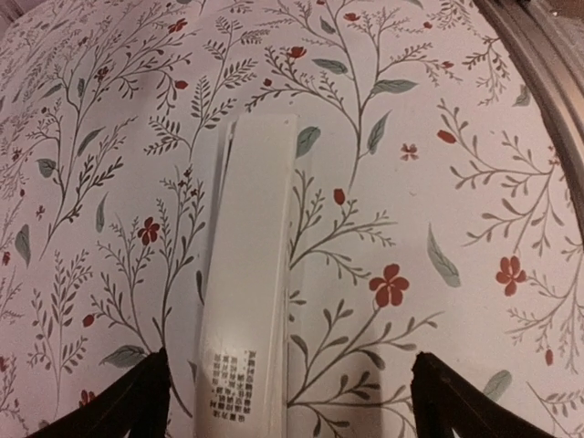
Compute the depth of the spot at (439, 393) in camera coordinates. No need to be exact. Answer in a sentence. From the look of it, the spot at (439, 393) is 7 cm from the camera.
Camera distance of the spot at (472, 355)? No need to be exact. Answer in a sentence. The estimated depth of the spot at (472, 355) from the camera is 11 cm.
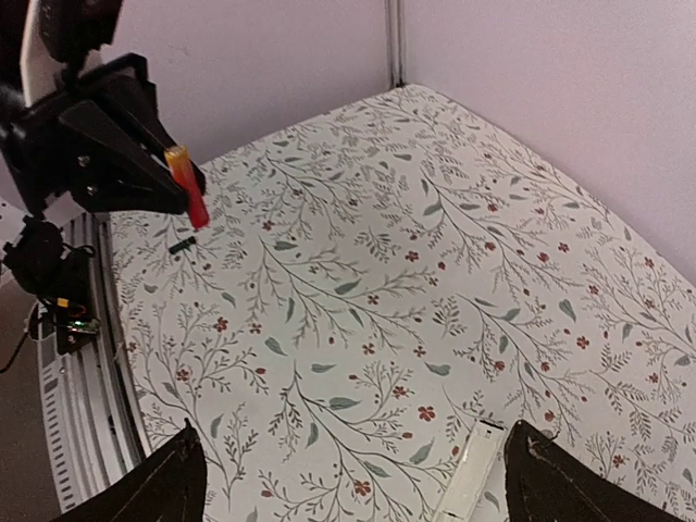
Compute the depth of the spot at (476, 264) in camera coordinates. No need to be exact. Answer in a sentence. From the look of it, the spot at (476, 264) is 44 cm from the camera.
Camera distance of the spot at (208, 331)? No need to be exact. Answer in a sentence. The estimated depth of the spot at (208, 331) from the camera is 42 cm.
